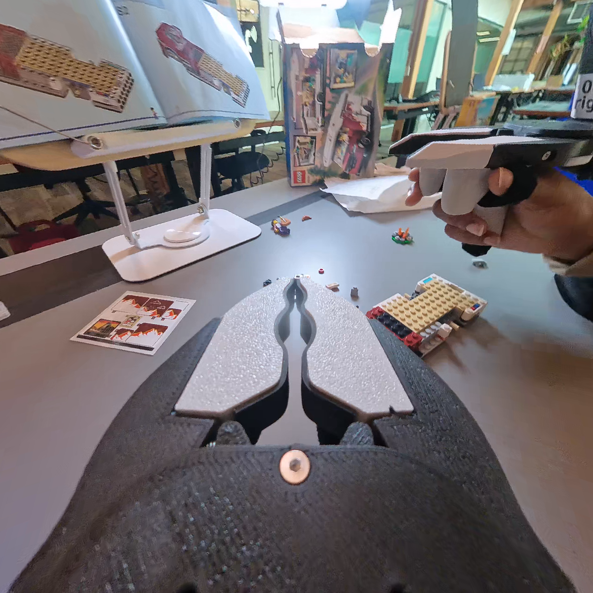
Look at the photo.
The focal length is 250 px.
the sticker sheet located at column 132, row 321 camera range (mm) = 278
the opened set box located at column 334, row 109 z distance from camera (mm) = 549
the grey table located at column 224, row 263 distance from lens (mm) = 369
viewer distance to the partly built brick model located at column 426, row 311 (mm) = 258
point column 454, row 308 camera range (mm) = 263
